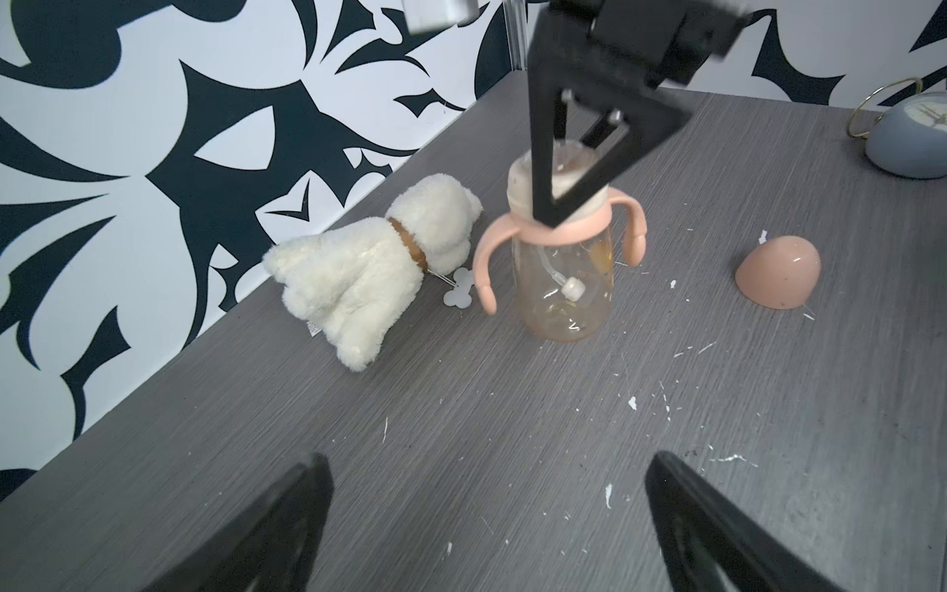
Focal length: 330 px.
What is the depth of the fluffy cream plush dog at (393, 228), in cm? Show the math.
Real size ≈ 21.0 cm
Edge pixels: (307, 320), (445, 174)
Size in pixels = √((445 - 307)² + (320 - 174)²) = 201 px
Distance = focal length × real size / size in pixels = 330 × 21.0 / 201 = 34.5 cm
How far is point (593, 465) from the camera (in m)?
0.276
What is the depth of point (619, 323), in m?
0.345
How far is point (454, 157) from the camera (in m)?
0.603
